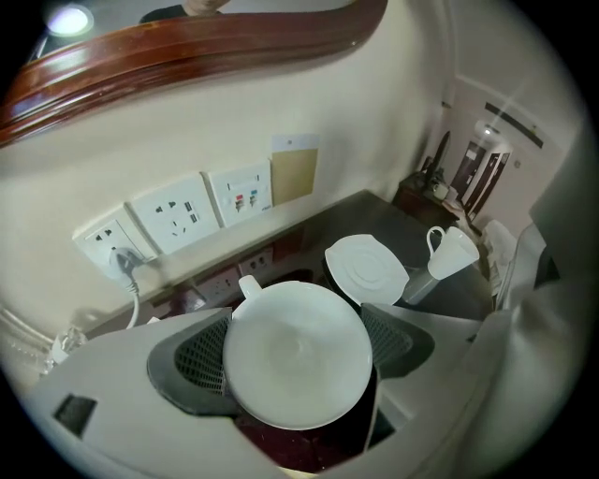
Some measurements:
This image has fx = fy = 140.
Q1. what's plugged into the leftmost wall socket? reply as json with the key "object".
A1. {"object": "white power plug"}

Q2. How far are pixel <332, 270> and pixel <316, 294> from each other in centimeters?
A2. 13.6

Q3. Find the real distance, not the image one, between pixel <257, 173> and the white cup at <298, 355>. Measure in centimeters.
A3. 21.1

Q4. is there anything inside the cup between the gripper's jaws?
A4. no, it looks empty

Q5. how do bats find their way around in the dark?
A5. most bats make high-pitched calls and listen for the echoes.

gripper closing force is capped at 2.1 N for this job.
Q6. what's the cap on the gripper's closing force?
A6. 2.1 N

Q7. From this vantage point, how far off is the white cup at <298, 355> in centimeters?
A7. 7.7

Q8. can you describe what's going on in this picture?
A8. a gripper is holding a white cup over a dark, shiny surface next to a wall. a white saucer and another white cup are nearby, and there's a row of sockets on the wall. the rest of the room stretches off to the right.

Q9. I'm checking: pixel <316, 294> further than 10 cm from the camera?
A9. no

